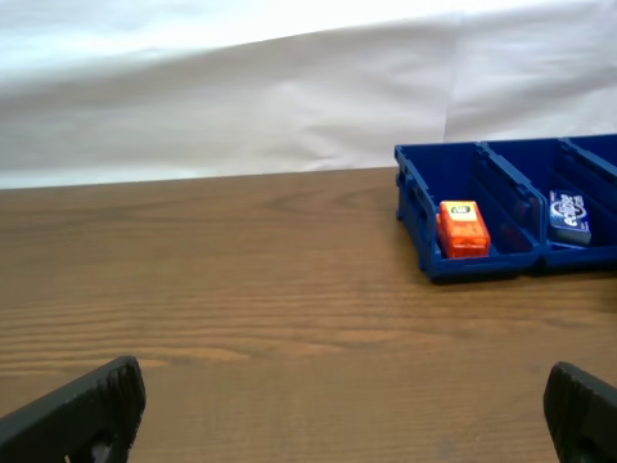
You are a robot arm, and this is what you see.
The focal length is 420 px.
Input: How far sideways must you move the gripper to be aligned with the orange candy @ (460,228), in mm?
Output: right 98
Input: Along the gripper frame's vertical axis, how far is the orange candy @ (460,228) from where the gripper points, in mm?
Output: down 95
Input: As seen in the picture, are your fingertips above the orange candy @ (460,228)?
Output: no
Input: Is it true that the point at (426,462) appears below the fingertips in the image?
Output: yes
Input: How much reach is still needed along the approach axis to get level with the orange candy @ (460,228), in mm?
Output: 283
